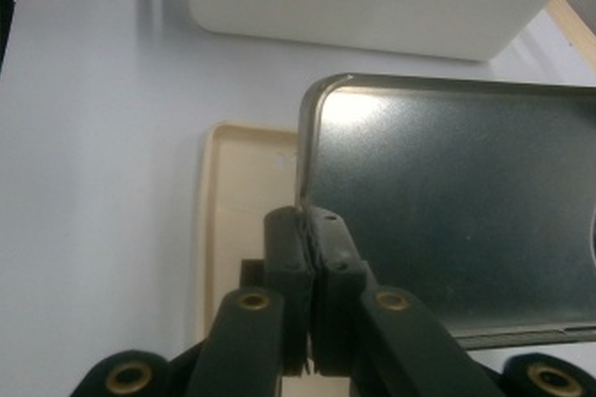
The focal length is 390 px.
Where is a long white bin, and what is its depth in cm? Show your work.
Position in the image: (359, 22)
Opposite edges: (210, 31), (520, 31)
Apparent size = 520 - 210 = 310 px
Real size ≈ 24.1 cm
Distance = focal length * real size / apparent size = 390 * 24.1 / 310 = 30.3 cm
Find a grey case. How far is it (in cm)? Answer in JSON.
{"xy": [463, 204], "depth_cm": 13.6}
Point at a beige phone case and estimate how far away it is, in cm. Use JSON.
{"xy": [243, 204], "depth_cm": 21.7}
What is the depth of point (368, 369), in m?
0.07
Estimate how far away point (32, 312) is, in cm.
17.0
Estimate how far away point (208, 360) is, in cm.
5.6
